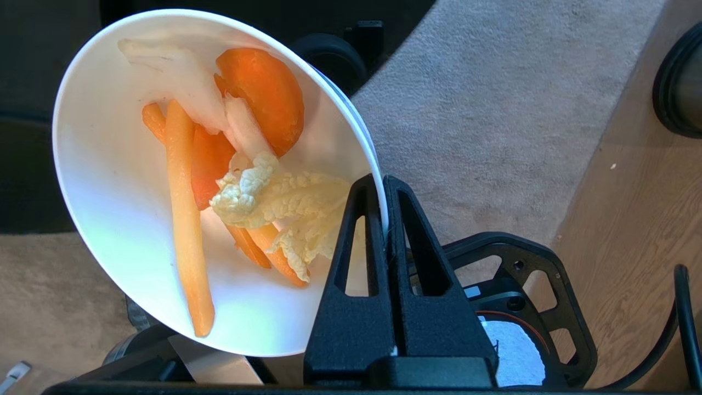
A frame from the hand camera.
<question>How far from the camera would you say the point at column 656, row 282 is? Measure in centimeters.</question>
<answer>about 82.7 cm</answer>
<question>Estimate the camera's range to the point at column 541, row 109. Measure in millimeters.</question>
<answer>about 675 mm</answer>
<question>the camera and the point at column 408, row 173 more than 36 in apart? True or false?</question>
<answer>false</answer>
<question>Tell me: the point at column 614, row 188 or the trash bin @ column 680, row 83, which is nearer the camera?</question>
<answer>the trash bin @ column 680, row 83</answer>
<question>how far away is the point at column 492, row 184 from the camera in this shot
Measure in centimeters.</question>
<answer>about 74.1 cm</answer>
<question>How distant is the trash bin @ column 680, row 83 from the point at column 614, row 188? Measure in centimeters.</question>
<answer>about 21.9 cm</answer>
